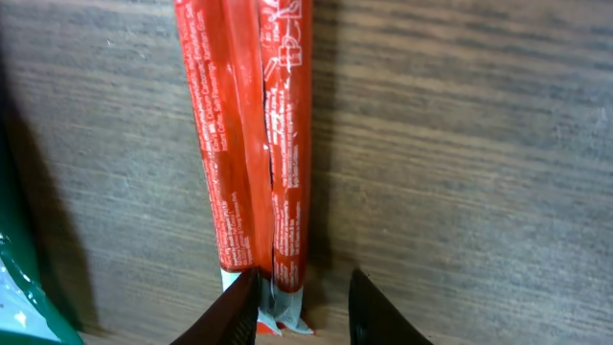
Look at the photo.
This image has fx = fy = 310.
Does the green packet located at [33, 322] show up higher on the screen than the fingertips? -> no
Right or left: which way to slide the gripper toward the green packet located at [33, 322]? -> left
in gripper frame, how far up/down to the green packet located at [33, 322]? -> down by 0.035 m
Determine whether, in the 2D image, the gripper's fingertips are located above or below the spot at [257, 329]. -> above
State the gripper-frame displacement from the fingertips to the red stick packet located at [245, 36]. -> left by 0.013 m, up by 0.070 m, forward by 0.002 m
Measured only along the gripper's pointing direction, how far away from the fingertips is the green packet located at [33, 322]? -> 0.014 m
